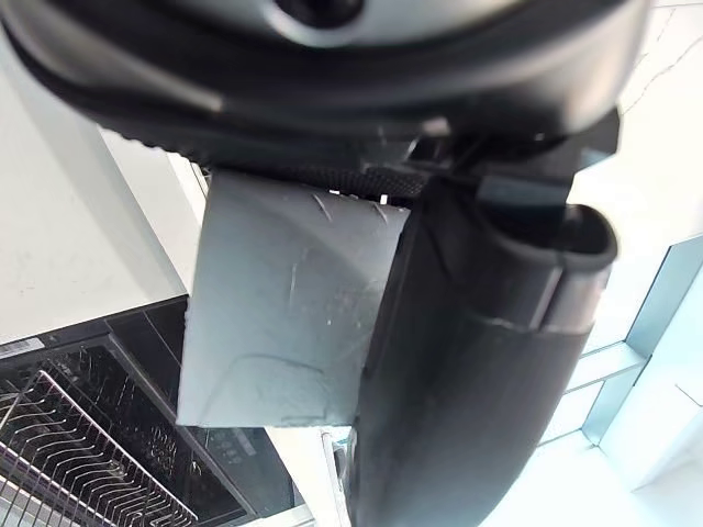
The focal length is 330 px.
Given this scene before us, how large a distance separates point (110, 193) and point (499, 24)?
38.8cm

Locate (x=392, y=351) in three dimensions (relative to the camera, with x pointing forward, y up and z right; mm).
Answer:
(63, -14, 5)

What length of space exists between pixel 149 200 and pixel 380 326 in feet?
1.027

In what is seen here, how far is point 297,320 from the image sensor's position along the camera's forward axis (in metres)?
0.078

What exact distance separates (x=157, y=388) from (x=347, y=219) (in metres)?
0.531

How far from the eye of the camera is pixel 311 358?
8.0cm

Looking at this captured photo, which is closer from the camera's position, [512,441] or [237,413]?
[512,441]

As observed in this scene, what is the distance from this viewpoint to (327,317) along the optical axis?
79mm

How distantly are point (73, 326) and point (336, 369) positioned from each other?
45.9 cm

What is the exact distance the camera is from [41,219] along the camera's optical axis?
1.051 feet

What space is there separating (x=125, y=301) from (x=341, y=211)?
1.362 ft

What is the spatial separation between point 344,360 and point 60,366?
1.700ft

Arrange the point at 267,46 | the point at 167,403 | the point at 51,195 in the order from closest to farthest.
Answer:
the point at 267,46 → the point at 51,195 → the point at 167,403

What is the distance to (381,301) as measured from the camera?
7.1 centimetres

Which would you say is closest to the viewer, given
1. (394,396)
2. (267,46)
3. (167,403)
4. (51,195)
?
(267,46)

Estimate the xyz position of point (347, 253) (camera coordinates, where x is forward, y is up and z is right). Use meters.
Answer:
(0.078, 0.006, -0.004)

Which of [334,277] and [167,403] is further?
[167,403]

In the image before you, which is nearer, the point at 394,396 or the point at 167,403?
the point at 394,396

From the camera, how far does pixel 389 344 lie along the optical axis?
0.208 ft

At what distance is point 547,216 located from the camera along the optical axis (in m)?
0.049

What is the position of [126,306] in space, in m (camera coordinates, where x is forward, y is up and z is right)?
(0.393, -0.035, -0.281)

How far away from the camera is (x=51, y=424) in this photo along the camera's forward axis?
46.9 centimetres

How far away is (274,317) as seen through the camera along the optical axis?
7.7 cm
